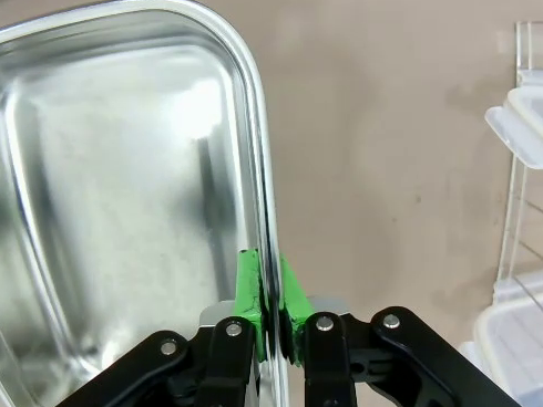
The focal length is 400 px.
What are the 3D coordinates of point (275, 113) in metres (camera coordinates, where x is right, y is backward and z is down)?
(0.003, -0.288, -0.066)

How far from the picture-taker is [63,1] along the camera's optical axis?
26.0 centimetres

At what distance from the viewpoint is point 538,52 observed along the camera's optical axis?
266mm

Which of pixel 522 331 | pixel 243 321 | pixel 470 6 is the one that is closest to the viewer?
pixel 243 321

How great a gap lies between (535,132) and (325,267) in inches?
7.67

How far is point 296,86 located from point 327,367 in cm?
22.9

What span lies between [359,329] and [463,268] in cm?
26.6

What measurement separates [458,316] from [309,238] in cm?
17.0

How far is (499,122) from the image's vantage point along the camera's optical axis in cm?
23.2

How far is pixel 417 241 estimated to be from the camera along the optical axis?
0.320m

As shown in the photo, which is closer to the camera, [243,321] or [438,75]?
[243,321]

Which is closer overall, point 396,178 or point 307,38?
point 307,38

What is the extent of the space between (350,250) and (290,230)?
2.06 inches

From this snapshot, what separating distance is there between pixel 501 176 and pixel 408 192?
8.7cm

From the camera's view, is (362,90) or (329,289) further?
(329,289)

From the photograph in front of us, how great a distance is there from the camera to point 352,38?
0.269m

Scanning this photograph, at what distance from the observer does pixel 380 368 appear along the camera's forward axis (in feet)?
0.338

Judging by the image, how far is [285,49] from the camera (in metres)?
0.273

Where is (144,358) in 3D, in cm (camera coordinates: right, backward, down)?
(-3.3, -9.5, 4.0)

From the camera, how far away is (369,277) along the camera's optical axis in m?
0.330

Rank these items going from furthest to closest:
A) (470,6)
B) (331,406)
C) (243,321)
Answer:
(470,6)
(243,321)
(331,406)

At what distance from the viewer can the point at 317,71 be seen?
0.911 feet

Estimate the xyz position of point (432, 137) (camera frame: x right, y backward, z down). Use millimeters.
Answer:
(125, -292, -51)
